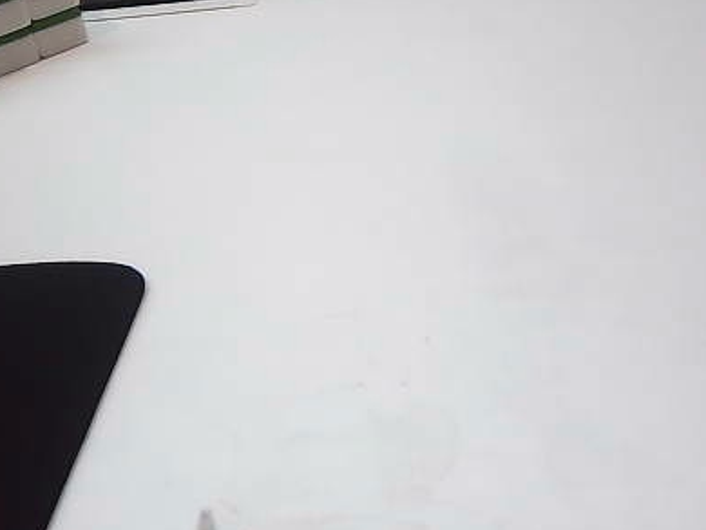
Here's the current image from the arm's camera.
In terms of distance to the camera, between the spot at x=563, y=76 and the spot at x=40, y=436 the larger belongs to the spot at x=563, y=76.
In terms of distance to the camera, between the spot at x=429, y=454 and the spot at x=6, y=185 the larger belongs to the spot at x=6, y=185.
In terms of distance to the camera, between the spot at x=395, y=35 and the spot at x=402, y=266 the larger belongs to the spot at x=395, y=35.
